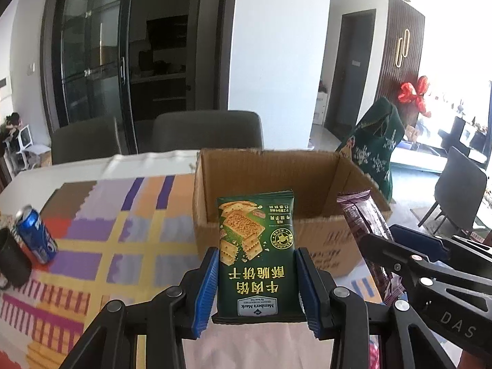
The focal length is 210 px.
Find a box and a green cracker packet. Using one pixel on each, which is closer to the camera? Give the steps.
Box: at (317, 175), depth ≈ 34.8 cm
Green cracker packet: at (256, 274), depth ≈ 11.0 cm
Comparison: 11.0 < 34.8
Closer to the camera: green cracker packet
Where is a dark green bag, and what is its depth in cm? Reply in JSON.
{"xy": [371, 143], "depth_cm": 36.2}
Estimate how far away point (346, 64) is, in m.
2.720
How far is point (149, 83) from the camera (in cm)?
259.6
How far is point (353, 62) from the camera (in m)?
2.520
